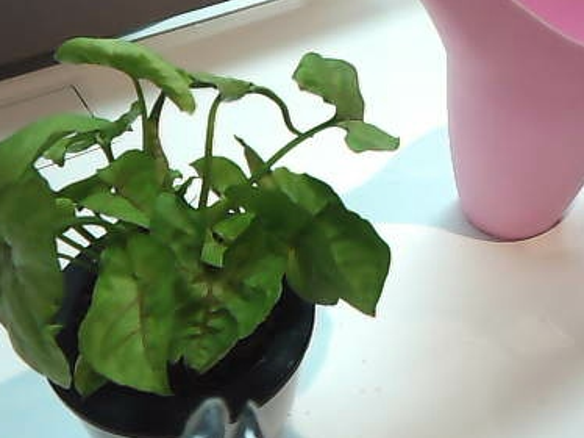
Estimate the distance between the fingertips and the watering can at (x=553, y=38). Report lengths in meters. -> 0.356
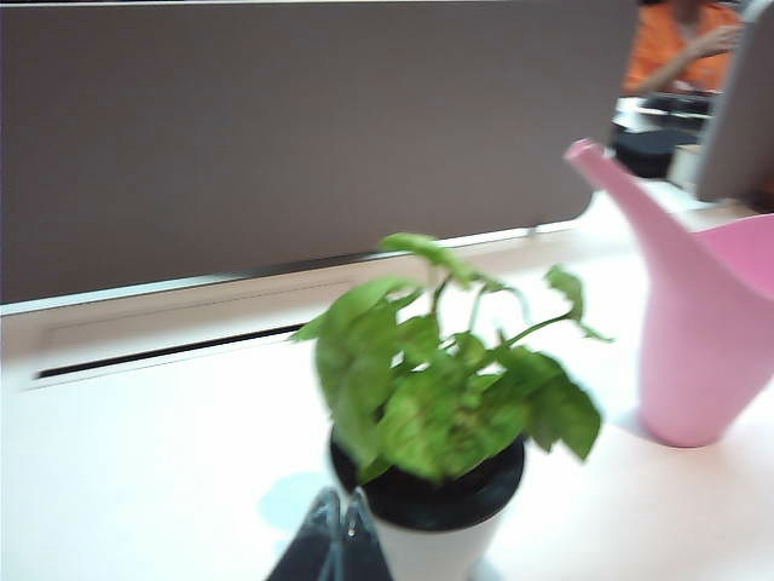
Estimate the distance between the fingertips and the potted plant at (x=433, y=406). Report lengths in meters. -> 0.185
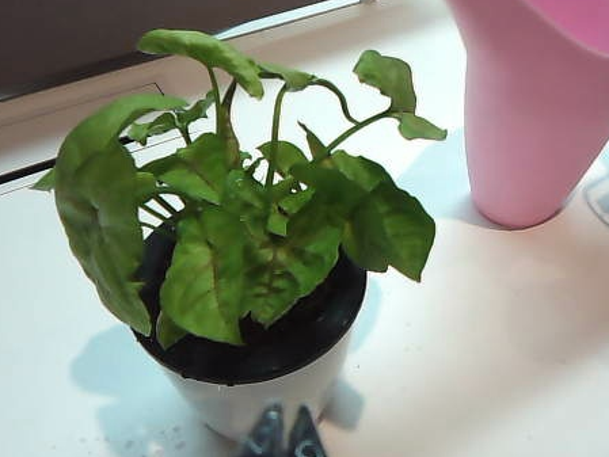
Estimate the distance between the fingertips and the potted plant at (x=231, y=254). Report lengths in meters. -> 0.156
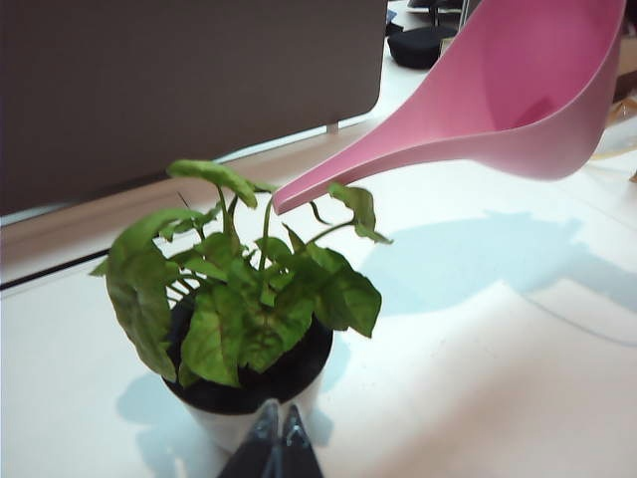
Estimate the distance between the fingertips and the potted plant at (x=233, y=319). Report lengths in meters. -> 0.163
